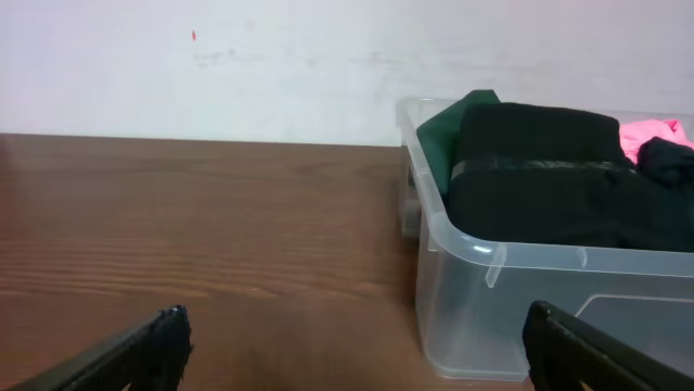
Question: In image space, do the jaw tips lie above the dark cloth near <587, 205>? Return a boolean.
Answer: False.

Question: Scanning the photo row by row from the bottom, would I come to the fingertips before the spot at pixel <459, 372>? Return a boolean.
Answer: False.

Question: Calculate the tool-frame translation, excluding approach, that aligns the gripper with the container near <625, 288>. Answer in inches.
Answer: The sideways and vertical offset from the gripper's axis to the container near <625, 288> is 6.2 in to the right and 2.4 in down.

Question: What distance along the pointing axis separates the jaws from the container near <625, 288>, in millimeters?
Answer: I'd say 85 mm.

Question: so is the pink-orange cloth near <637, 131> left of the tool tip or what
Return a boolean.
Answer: false

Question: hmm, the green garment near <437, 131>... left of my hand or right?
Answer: I'd say right.

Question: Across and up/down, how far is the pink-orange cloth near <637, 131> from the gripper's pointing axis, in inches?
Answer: You'd move 12.0 in to the right and 1.1 in down.

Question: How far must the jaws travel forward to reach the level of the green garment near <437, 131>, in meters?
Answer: 0.253 m in the pointing direction.

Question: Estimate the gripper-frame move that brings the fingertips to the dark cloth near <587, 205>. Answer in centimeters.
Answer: In the end effector's own frame, reaching the dark cloth near <587, 205> takes a move of 15.3 cm to the right, 3.2 cm down and 12.8 cm forward.

